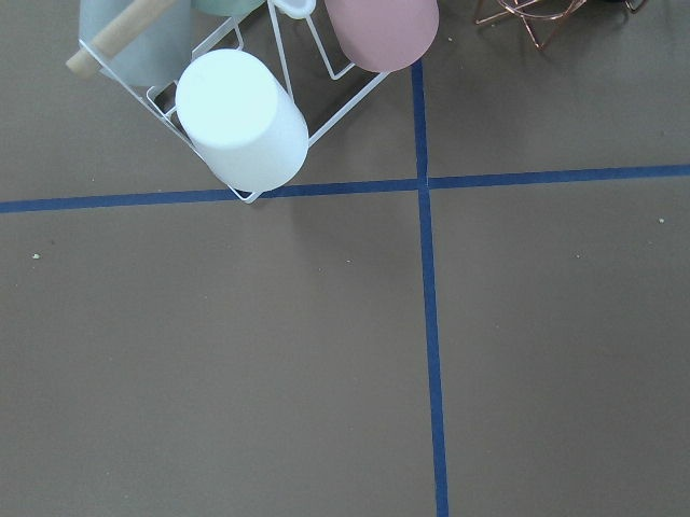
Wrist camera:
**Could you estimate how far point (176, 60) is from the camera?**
approx. 0.351 m

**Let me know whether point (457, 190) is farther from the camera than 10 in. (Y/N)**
Y

